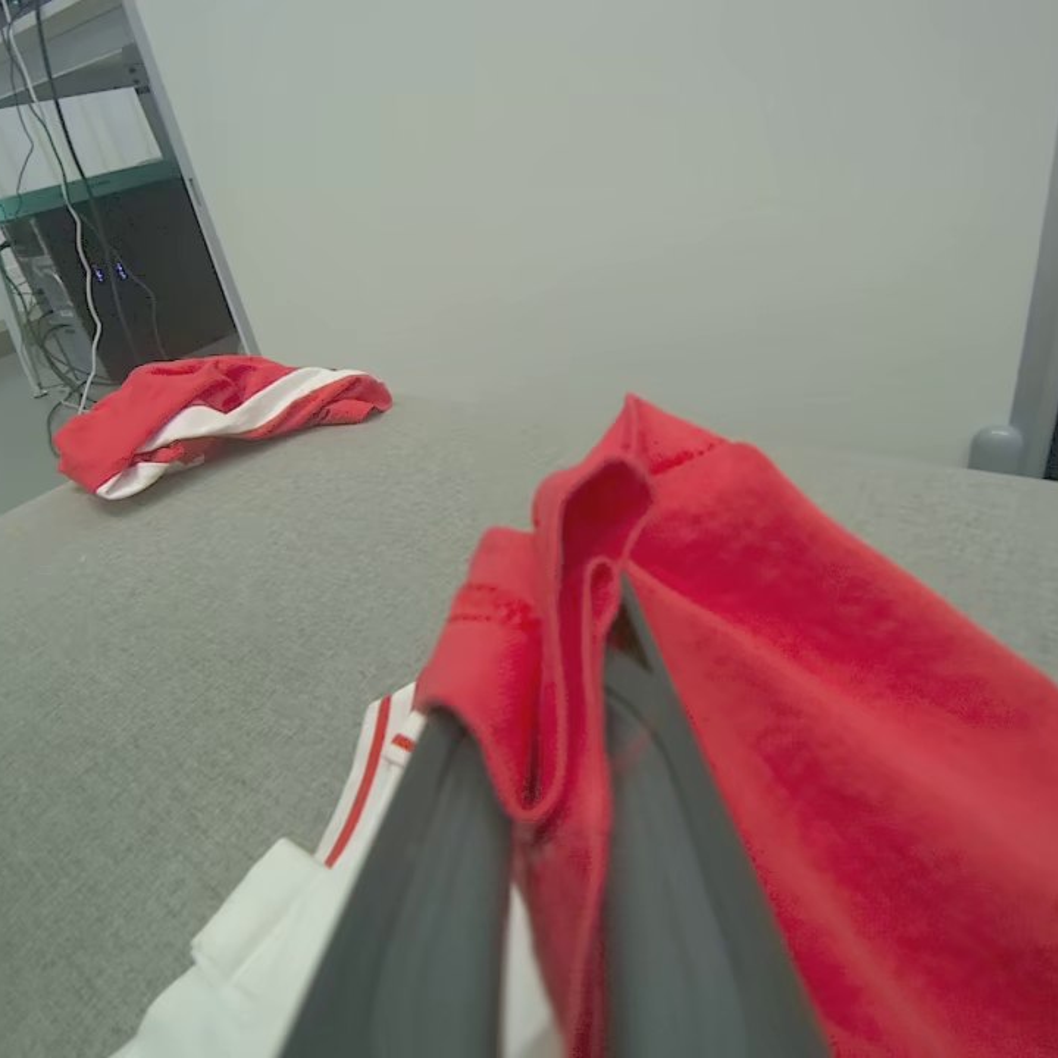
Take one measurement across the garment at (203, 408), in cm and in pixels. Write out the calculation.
Actual size ≈ 18.4 cm
Edge pixels: (61, 454), (327, 369)
Size in the image = √((327 - 61)² + (454 - 369)²) = 279 px
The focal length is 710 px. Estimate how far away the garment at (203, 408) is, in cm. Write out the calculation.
Distance = focal length × actual size / size in the image = 710 × 18.4 / 279 = 46.8 cm
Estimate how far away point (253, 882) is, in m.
0.192
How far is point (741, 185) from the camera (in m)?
0.604
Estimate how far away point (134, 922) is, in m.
0.194
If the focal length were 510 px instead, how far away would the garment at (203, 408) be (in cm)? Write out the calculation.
Distance = focal length × actual size / size in the image = 510 × 18.4 / 279 = 33.6 cm
